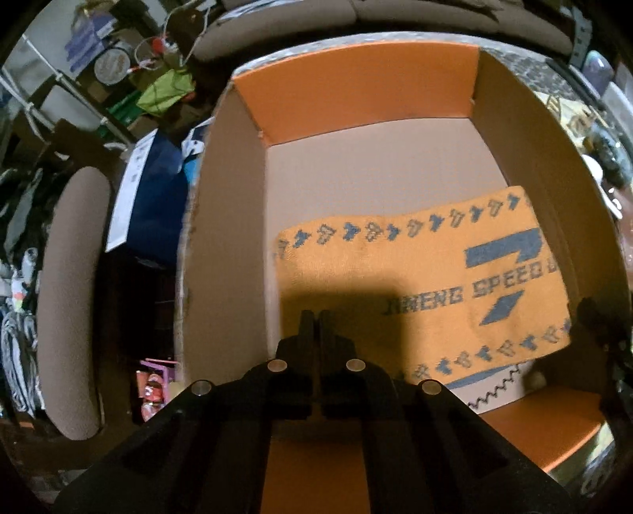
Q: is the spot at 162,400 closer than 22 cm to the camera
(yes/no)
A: No
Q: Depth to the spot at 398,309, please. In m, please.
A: 0.153 m
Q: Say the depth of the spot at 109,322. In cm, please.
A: 42.6 cm
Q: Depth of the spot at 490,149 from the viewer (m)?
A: 0.182 m
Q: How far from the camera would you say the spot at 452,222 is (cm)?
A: 15.2 cm
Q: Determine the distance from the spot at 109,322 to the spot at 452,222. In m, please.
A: 0.688 m
